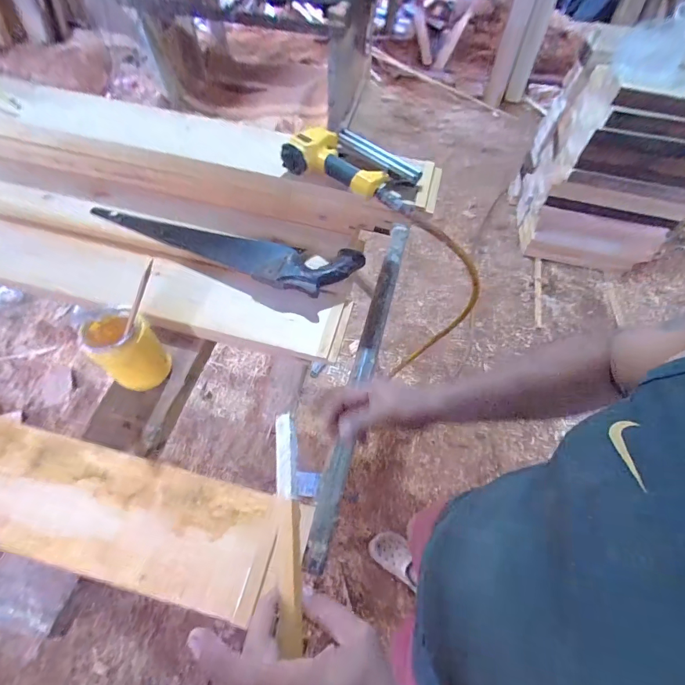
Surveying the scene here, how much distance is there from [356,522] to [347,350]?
0.711 meters

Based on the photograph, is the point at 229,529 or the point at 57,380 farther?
the point at 57,380

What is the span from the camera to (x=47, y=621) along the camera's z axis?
0.490 meters

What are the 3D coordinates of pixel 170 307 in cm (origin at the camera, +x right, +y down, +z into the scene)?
(-34.4, -7.0, 72.4)

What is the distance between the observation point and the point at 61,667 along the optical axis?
3.542 ft

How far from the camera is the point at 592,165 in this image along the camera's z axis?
1.467 m

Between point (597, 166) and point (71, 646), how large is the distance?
251.4 centimetres

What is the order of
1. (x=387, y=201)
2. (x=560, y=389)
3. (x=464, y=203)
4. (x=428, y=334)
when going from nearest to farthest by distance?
(x=560, y=389) → (x=387, y=201) → (x=428, y=334) → (x=464, y=203)

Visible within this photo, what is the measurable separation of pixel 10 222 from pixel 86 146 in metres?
0.243

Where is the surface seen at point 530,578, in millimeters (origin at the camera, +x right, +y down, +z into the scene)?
(127, 160, 244)

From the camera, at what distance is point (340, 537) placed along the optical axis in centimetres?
129.3

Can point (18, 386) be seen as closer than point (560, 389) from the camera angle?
No

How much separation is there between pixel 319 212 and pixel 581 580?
2.380ft

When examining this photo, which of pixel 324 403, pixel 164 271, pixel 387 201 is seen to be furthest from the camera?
pixel 324 403

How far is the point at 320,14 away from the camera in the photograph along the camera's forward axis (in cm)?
208.1

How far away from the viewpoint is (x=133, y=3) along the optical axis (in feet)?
6.475

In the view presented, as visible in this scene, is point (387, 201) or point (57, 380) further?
point (57, 380)

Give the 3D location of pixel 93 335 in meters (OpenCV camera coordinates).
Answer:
(-0.408, -0.011, 0.590)

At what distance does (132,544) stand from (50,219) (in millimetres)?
741

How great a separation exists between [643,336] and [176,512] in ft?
7.098

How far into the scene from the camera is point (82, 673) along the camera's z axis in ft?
3.546

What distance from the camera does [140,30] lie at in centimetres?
200.8

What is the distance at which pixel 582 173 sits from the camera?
4.956 feet
